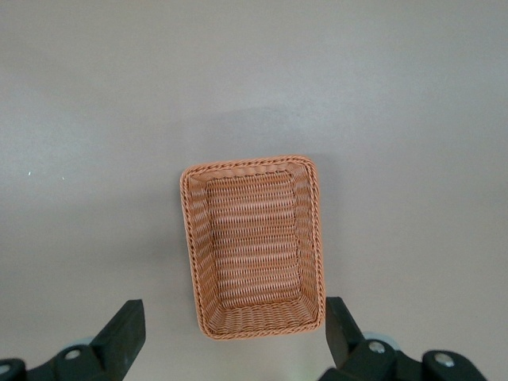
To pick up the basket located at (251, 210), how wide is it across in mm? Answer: 239 mm
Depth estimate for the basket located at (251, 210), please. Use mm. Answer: 599 mm
